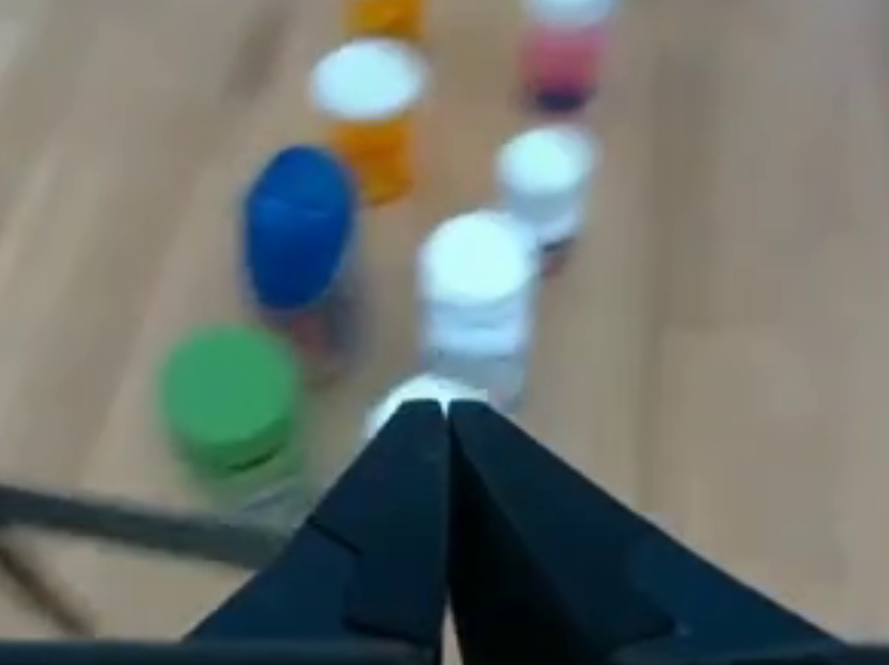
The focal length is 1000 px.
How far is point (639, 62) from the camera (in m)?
0.527
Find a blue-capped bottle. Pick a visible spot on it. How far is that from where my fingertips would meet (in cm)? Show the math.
Where the fingertips would meet: at (440, 461), depth: about 11.0 cm
Blue-capped bottle: at (301, 203), depth: about 36.7 cm
Ahead = object depth - fingertip depth = 36.7 - 11.0 = 25.7 cm
Right of the fingertips: about -2.7 cm
Down from the fingertips: about -5.0 cm
Distance = sqrt(ahead^2 + right^2 + down^2) = sqrt(25.7^2 + (-2.7)^2 + (-5.0)^2) = 26.3 cm
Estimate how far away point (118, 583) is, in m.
0.413
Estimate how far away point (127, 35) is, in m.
0.647
